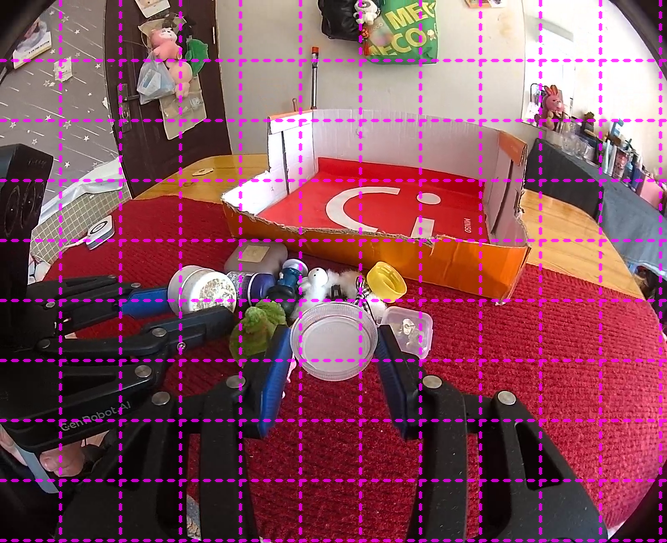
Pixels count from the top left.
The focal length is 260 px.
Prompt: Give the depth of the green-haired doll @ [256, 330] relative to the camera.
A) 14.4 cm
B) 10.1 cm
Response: A

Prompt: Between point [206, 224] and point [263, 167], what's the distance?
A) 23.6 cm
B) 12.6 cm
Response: A

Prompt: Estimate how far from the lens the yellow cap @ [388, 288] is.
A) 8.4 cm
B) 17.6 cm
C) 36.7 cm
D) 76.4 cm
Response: B

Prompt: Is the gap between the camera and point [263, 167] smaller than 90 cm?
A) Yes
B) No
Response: A

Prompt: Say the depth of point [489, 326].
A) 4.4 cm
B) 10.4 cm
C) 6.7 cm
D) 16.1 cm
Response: D

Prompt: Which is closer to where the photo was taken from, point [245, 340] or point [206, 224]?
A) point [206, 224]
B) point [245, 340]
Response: B

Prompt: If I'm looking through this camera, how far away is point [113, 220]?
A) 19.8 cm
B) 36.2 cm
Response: B

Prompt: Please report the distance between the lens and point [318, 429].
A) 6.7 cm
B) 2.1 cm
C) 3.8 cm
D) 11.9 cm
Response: D

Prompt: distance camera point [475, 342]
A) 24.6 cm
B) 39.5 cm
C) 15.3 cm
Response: C

